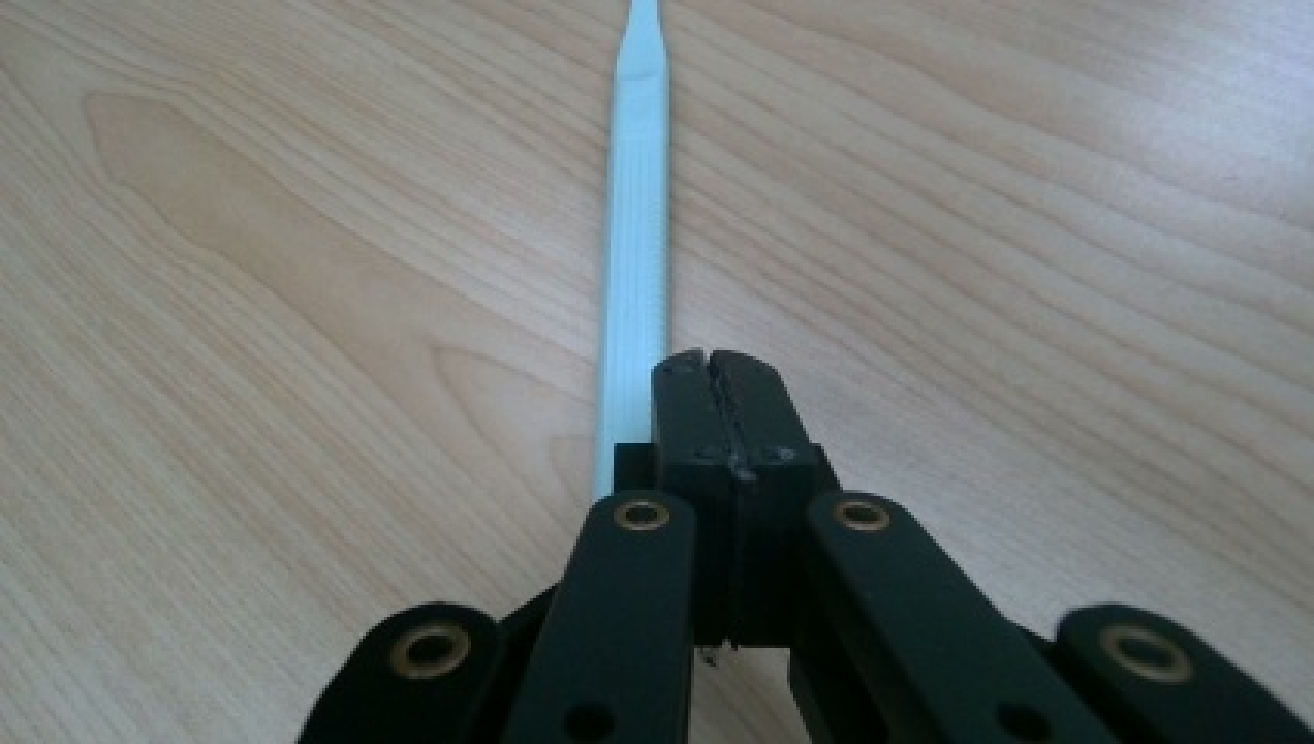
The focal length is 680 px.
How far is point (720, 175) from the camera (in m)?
0.141
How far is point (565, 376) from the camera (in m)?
0.125
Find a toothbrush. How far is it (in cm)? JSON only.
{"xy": [639, 265], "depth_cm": 13.0}
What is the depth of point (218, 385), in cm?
13.1
